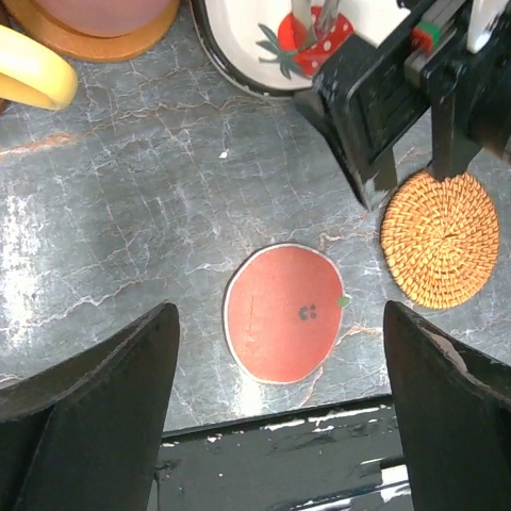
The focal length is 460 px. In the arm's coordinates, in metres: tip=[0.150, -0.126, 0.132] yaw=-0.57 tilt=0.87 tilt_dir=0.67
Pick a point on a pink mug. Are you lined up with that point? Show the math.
Pink mug: pixel (87, 20)
Spot straight below the gripper: (202, 275)
Error right in the picture ~ -0.056 m
Error up in the picture ~ 0.115 m
Picture right, in the arm's axes = (cos(yaw), sin(yaw)) = (cos(-0.57), sin(-0.57)) = (0.842, -0.540)
Picture up, in the arm's axes = (-sin(yaw), cos(yaw)) = (0.540, 0.842)
Move = error right * picture right + error up * picture up = -0.056 * (0.842, -0.540) + 0.115 * (0.540, 0.842) = (0.015, 0.127) m
Goal = tip + move = (0.150, -0.126) + (0.015, 0.127) = (0.165, 0.001) m
Length of the move = sqrt(0.015**2 + 0.127**2) = 0.128 m
Lined up (within 0.02 m)? 0.128 >= 0.02, so no
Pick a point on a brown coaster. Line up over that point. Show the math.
Brown coaster: pixel (439, 226)
Spot straight below the gripper: (202, 275)
Error right in the picture ~ 0.164 m
Error up in the picture ~ 0.026 m
Picture right, in the arm's axes = (cos(yaw), sin(yaw)) = (cos(-0.57), sin(-0.57)) = (0.842, -0.540)
Picture up, in the arm's axes = (-sin(yaw), cos(yaw)) = (0.540, 0.842)
Move = error right * picture right + error up * picture up = 0.164 * (0.842, -0.540) + 0.026 * (0.540, 0.842) = (0.152, -0.067) m
Goal = tip + move = (0.150, -0.126) + (0.152, -0.067) = (0.302, -0.193) m
Length of the move = sqrt(0.152**2 + (-0.067)**2) = 0.166 m
Lined up to begin with (within 0.02 m)? 0.166 >= 0.02, so no
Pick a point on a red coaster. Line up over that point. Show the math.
Red coaster: pixel (285, 300)
Spot straight below the gripper: (202, 275)
Error right in the picture ~ 0.052 m
Error up in the picture ~ -0.019 m
Picture right, in the arm's axes = (cos(yaw), sin(yaw)) = (cos(-0.57), sin(-0.57)) = (0.842, -0.540)
Picture up, in the arm's axes = (-sin(yaw), cos(yaw)) = (0.540, 0.842)
Move = error right * picture right + error up * picture up = 0.052 * (0.842, -0.540) + (-0.019) * (0.540, 0.842) = (0.034, -0.044) m
Goal = tip + move = (0.150, -0.126) + (0.034, -0.044) = (0.184, -0.170) m
Length of the move = sqrt(0.034**2 + (-0.044)**2) = 0.056 m
Lined up to begin with (within 0.02 m)? 0.056 >= 0.02, so no
